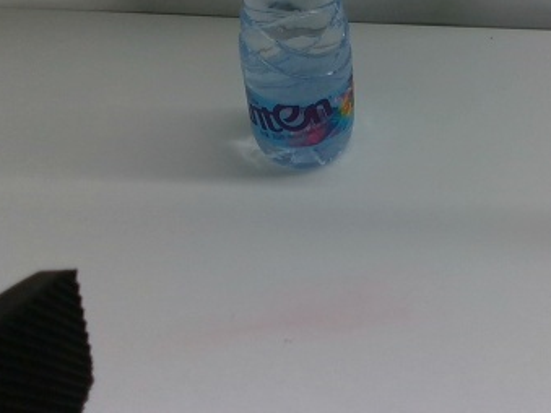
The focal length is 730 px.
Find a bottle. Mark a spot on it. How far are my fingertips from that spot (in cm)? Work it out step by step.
Where the fingertips would meet: at (401, 322), depth ≈ 11.9 cm
Bottle: at (296, 54), depth ≈ 40.6 cm
Forward = object depth - fingertip depth = 40.6 - 11.9 = 28.7 cm
Right of the fingertips ≈ -4.0 cm
Down from the fingertips ≈ -7.1 cm
Distance = sqrt(forward^2 + right^2 + down^2) = sqrt(28.7^2 + (-4.0)^2 + (-7.1)^2) = 29.8 cm
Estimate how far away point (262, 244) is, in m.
0.422
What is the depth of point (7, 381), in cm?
9.6
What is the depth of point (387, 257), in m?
0.413
